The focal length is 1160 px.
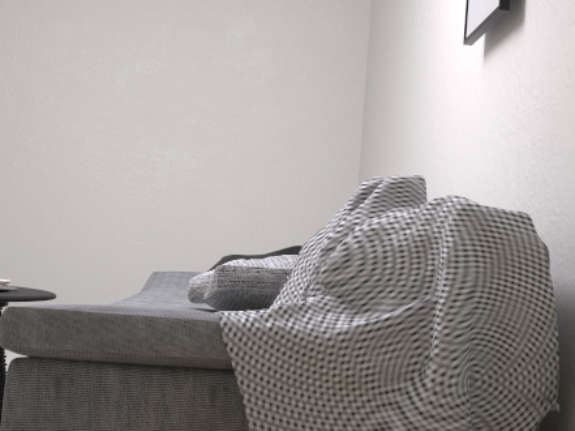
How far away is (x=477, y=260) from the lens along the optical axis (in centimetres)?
230

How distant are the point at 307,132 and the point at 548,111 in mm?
5813

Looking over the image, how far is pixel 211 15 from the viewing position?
337 inches

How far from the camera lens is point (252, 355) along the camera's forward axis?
2.25m

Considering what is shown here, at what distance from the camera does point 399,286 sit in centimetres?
233

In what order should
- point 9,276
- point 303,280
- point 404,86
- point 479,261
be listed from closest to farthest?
point 479,261 < point 303,280 < point 404,86 < point 9,276

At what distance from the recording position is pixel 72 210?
8508 millimetres

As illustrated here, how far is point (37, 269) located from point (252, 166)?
1.71m

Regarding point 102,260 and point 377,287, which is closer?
point 377,287

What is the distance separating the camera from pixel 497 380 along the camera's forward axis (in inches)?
90.7

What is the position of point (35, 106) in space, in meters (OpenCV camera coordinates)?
(-1.82, -0.79, 8.52)

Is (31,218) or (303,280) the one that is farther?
(31,218)

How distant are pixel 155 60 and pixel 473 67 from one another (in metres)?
4.96

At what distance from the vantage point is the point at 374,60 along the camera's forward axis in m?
7.90

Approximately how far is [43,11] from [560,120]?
21.3ft

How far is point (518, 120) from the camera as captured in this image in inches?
123

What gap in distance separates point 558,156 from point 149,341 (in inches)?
41.3

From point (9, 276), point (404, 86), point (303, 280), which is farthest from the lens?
point (9, 276)

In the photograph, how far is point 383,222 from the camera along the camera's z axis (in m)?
2.43

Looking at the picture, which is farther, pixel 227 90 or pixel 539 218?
pixel 227 90

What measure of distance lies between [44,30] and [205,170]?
5.06 ft

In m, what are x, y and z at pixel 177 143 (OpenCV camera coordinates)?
(-0.80, -0.53, 8.54)

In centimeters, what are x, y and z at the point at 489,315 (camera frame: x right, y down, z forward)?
(41, 20, 231)
